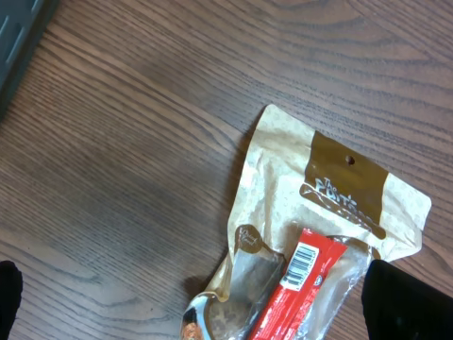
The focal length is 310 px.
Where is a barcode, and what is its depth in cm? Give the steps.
Location: (306, 253)
Edge pixels: (290, 288), (310, 246)
Size in pixels = √((310 - 290)² + (288 - 246)²) = 47 px
True size ≈ 3.2 cm
Distance = focal length · true size / size in pixels = 310 · 3.2 / 47 = 21.1 cm
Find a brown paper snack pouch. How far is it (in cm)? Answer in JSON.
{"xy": [313, 187], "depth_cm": 21.2}
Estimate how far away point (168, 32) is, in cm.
23.8
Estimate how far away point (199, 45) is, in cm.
23.9
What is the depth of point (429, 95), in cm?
23.9
